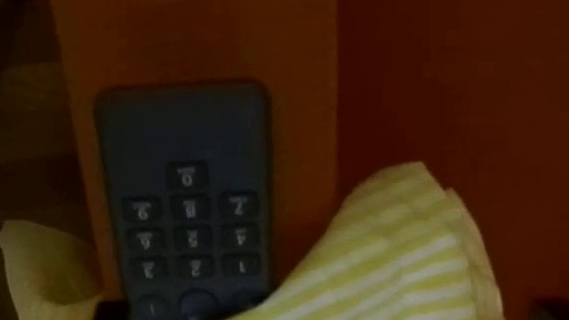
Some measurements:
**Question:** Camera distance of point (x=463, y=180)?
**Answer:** 44.9 centimeters

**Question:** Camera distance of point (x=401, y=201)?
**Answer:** 24.6 centimeters

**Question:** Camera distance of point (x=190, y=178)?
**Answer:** 19.7 centimeters

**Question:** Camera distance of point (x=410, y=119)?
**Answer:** 43.8 centimeters

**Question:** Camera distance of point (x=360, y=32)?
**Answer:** 42.3 centimeters

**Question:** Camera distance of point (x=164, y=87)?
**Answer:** 19.2 centimeters

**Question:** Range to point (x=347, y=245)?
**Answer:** 22.8 centimeters

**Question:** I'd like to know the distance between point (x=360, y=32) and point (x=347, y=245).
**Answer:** 21.9 centimeters

